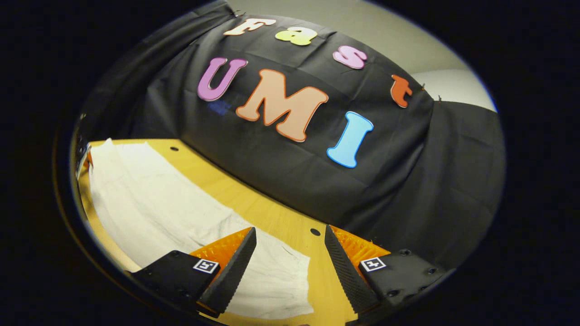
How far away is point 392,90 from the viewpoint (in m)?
0.59

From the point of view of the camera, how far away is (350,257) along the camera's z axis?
0.257 ft

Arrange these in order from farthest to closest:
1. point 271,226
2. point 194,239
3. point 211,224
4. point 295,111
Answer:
point 295,111 → point 271,226 → point 211,224 → point 194,239

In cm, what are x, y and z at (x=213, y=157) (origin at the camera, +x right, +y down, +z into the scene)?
(-42.1, -5.6, 72.6)

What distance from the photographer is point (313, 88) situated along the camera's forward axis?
0.60 metres

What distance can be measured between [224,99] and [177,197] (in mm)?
583

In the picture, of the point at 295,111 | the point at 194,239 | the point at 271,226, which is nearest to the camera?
the point at 194,239

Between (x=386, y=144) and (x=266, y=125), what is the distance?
0.64m

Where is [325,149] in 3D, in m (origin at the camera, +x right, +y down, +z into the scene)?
(0.162, -0.091, 0.664)

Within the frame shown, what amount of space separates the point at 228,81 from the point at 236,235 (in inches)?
31.98

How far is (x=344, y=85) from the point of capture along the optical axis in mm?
594

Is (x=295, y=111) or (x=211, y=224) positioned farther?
(x=295, y=111)

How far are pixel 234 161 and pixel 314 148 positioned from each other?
0.41m

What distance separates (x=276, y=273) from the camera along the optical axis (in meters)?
0.28

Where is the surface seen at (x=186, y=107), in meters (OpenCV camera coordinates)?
(-0.634, -0.403, 0.655)

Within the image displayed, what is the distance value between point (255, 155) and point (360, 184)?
562mm

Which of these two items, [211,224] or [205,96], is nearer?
[211,224]

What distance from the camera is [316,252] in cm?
44.5

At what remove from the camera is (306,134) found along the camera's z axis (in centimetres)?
65.3

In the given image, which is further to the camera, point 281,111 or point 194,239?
point 281,111

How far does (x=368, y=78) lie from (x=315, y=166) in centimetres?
64.4

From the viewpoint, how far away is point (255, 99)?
625 millimetres

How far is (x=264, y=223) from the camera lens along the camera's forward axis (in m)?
0.50
